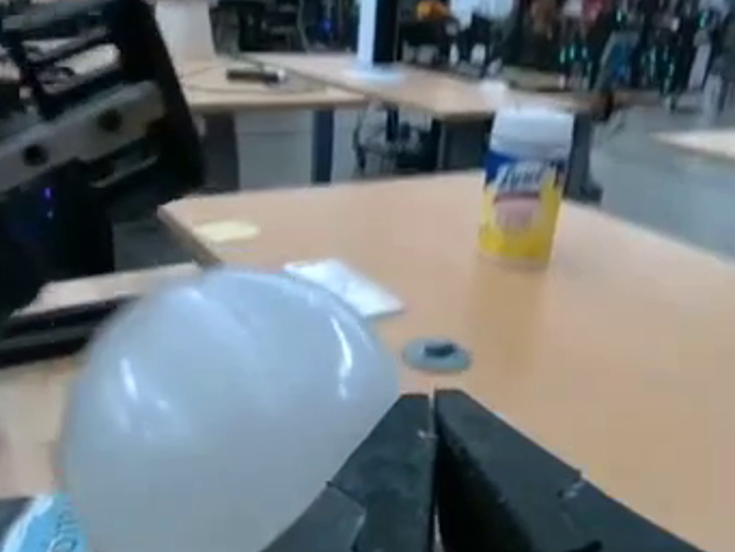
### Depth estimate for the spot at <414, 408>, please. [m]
The depth is 0.096 m.

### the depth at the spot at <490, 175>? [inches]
38.2 in from the camera.

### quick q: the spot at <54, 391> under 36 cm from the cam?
No.

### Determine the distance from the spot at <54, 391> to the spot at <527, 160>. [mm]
That's roughly 632 mm.

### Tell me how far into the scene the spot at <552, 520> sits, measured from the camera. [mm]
It's 64 mm away.

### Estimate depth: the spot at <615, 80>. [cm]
Maybe 327.6 cm.

